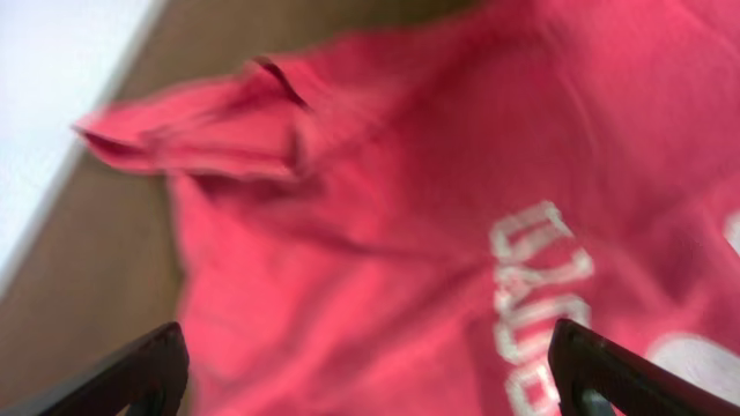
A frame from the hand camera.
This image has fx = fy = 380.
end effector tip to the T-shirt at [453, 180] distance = 110 mm
